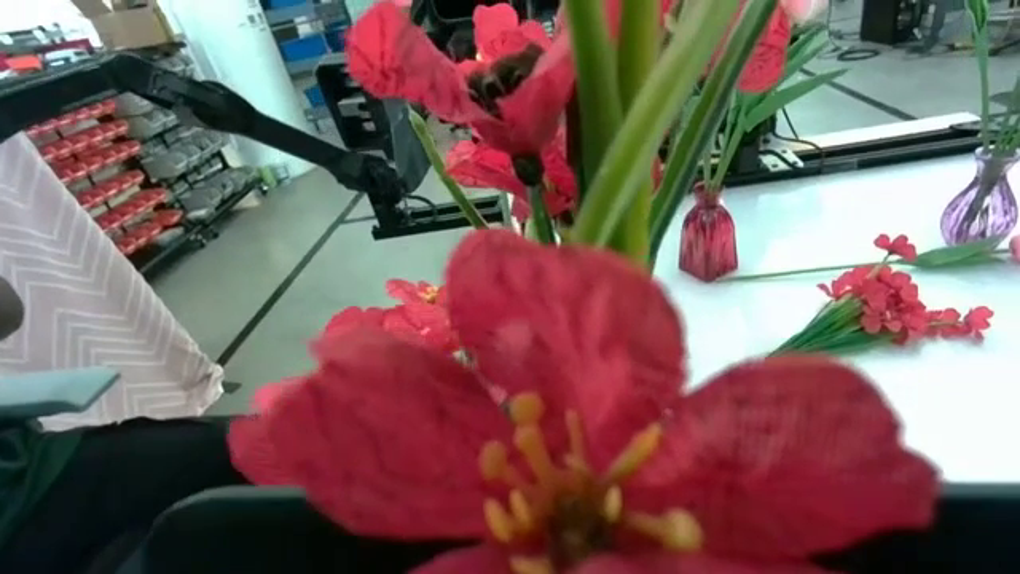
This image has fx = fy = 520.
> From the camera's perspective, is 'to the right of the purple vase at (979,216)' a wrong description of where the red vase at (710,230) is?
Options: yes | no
yes
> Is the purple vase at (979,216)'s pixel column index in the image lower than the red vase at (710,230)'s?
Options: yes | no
no
